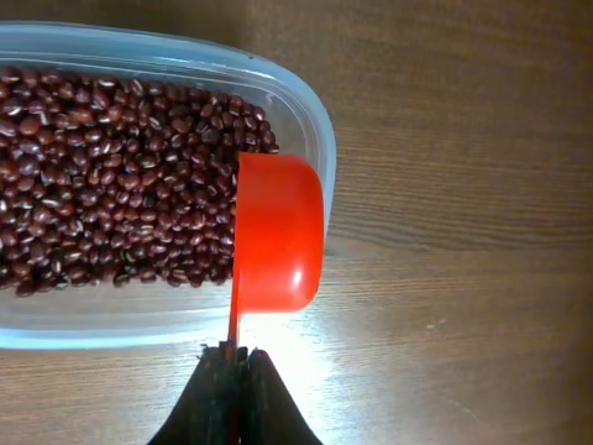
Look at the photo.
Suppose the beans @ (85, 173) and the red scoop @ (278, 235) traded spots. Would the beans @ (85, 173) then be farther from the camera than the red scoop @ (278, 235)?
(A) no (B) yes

A

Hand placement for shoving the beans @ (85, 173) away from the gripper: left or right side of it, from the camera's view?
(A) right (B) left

A

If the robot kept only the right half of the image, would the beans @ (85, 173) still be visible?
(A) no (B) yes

A

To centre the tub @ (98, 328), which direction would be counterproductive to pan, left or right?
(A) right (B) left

A

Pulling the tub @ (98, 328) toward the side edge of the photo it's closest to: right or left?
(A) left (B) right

A

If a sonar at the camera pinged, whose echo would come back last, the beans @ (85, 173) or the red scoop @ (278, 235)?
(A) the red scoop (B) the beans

B

